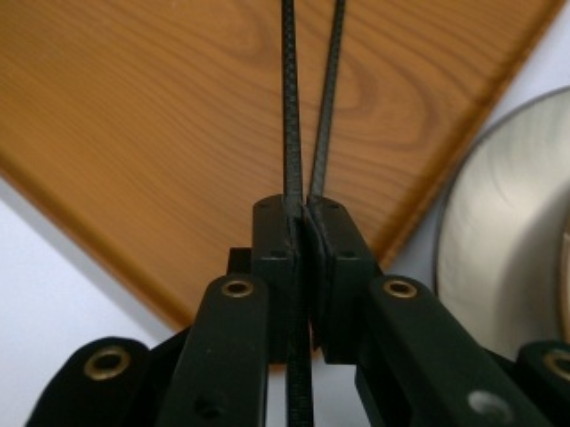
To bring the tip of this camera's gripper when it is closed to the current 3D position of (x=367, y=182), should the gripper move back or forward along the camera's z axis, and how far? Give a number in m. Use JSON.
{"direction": "forward", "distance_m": 0.049}

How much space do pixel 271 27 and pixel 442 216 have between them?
0.413 feet

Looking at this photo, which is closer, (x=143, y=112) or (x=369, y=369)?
(x=369, y=369)

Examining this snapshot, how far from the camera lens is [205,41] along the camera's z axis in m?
0.186

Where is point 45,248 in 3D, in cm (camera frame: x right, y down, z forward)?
(-9.5, 1.4, 14.7)

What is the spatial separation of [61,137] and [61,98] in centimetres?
2.1

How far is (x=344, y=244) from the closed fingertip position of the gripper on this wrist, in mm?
33

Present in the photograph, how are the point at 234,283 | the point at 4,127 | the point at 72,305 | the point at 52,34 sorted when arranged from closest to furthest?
the point at 234,283
the point at 72,305
the point at 4,127
the point at 52,34

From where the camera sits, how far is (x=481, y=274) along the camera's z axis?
135 millimetres

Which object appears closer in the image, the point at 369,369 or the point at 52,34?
the point at 369,369

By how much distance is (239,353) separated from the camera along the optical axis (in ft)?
0.184

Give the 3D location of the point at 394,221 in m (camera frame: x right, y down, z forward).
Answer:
(0.043, 0.003, 0.155)

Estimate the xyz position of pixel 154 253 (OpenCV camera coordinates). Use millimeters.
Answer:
(-51, 15, 147)

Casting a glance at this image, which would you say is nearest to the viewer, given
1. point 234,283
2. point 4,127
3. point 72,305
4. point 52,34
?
point 234,283

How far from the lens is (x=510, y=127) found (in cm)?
14.4

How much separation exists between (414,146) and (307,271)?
3.96 inches

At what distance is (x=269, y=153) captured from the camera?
0.165 metres

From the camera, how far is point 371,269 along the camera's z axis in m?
0.077

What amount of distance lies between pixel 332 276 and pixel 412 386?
2.6 centimetres

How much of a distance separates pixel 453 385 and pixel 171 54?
0.181 meters

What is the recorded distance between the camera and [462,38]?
19.5cm

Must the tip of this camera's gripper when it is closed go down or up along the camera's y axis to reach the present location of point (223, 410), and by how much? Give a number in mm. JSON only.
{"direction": "down", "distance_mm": 17}

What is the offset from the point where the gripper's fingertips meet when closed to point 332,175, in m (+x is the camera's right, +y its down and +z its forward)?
(0.018, -0.022, 0.050)

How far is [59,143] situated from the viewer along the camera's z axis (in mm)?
162

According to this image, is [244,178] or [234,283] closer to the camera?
[234,283]

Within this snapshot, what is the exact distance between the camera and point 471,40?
19.5cm

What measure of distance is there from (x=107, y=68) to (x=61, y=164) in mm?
53
